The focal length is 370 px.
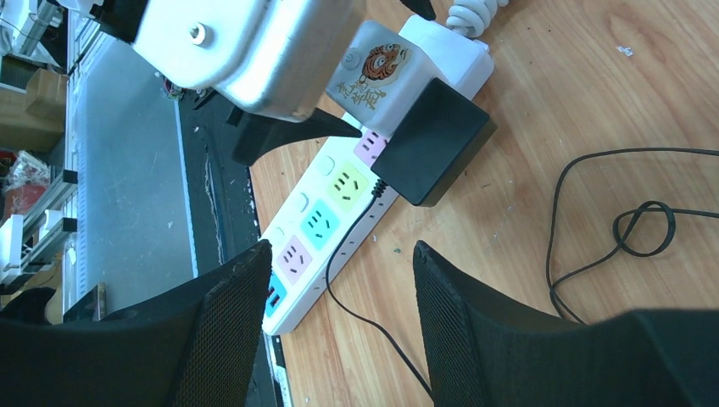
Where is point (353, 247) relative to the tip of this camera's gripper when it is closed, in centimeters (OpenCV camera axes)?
(0.3, 2.0, 16.6)

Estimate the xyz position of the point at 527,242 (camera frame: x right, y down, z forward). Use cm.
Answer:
(11.6, 2.8, 24.7)

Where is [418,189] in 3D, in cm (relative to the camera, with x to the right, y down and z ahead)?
(3.9, -0.7, 23.1)

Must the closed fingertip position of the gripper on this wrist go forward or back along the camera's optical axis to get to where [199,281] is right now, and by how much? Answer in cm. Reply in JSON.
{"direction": "back", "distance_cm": 5.0}

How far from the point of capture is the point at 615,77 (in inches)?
9.08

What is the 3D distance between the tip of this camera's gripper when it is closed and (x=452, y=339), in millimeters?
71

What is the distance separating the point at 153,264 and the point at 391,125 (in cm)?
45.2

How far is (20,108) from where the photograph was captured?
344.9 centimetres

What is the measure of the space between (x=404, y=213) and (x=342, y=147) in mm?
77

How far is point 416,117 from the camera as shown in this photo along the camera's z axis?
232 millimetres

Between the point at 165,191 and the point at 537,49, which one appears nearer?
the point at 537,49

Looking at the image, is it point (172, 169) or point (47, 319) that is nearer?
point (172, 169)

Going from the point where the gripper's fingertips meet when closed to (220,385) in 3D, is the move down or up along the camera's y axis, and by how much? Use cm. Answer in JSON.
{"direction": "down", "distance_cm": 2.7}

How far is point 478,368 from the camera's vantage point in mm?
67

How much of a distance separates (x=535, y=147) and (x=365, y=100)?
124mm

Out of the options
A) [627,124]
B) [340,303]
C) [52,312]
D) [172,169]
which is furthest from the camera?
[52,312]

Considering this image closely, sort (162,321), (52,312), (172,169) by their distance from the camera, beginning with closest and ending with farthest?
(162,321), (172,169), (52,312)

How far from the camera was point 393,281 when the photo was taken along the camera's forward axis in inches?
11.86

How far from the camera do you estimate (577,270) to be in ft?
0.743

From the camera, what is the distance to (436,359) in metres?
0.103

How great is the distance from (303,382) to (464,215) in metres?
0.216

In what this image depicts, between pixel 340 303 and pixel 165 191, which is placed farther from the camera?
pixel 165 191

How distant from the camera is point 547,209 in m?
0.243

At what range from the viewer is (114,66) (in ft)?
2.445

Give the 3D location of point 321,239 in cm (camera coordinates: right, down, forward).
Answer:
(-3.0, 3.3, 31.3)

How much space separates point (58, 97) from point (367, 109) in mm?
4437

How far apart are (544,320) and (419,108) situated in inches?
7.11
